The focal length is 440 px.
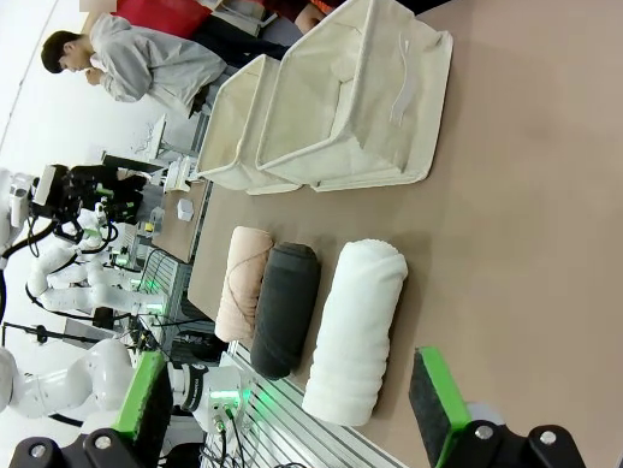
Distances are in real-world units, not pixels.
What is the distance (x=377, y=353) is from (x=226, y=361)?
2.842 ft

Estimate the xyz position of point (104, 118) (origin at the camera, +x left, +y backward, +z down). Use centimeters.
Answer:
(241.9, -460.8, -137.1)

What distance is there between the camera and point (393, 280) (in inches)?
18.80

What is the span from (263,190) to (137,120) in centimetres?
451.8

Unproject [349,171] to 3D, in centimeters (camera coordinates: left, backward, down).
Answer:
(-4.8, -55.2, -8.0)

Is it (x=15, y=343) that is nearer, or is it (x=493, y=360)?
(x=493, y=360)

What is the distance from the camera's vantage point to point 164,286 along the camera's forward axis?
7.228 ft

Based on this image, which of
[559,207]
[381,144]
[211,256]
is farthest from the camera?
[211,256]

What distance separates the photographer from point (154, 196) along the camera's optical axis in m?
2.849

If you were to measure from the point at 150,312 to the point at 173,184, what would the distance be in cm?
83.2

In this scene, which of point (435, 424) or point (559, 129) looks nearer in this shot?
point (435, 424)

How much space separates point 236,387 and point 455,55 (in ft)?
3.092

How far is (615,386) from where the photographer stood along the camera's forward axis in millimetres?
270

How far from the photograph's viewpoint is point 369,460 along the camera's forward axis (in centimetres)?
66.7

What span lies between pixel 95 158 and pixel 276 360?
15.812 ft

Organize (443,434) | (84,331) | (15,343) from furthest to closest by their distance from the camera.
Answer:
1. (15,343)
2. (84,331)
3. (443,434)

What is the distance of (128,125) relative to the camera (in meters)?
4.752

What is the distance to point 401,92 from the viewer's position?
501 millimetres

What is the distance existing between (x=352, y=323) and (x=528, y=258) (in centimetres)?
19.9

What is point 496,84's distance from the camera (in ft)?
1.491

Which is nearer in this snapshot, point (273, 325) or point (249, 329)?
point (273, 325)

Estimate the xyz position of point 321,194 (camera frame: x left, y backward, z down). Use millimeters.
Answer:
(-17, -732, -67)

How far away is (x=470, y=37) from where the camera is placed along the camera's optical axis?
0.505 meters
